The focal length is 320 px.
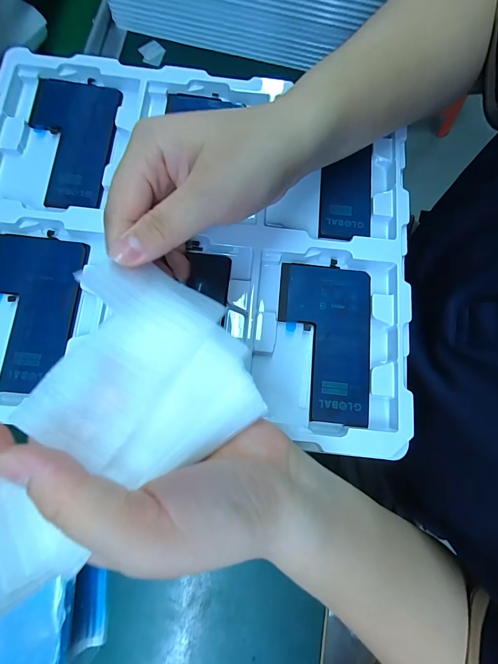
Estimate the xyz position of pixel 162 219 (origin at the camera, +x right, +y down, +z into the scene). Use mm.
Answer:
(-41, -54, 150)

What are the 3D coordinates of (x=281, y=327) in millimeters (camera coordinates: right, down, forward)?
(23, -3, 223)

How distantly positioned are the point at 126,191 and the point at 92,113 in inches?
6.42

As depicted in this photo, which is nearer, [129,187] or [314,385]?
[129,187]

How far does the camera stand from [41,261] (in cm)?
22.5

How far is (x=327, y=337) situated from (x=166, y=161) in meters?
0.143

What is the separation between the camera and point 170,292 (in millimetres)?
165

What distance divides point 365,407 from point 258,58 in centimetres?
40.1

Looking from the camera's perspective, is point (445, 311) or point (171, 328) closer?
point (171, 328)

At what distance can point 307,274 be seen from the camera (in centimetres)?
22.9

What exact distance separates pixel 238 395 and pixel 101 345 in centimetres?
6.4

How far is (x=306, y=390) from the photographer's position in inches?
8.57

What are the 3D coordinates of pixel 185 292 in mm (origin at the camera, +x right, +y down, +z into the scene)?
(-34, -21, 168)

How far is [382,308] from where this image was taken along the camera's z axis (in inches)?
8.84

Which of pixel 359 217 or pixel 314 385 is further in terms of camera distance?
pixel 359 217

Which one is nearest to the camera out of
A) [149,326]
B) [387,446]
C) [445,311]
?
[149,326]

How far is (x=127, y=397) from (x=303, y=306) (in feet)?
0.450

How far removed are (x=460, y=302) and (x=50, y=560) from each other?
25.4 centimetres

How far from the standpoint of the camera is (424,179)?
0.526 meters

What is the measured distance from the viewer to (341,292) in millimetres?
226

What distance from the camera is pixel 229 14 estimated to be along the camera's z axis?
33.5 cm

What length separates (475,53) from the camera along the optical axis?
21.7 centimetres

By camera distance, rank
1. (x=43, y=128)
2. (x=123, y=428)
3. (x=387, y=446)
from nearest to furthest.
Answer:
(x=123, y=428) < (x=387, y=446) < (x=43, y=128)
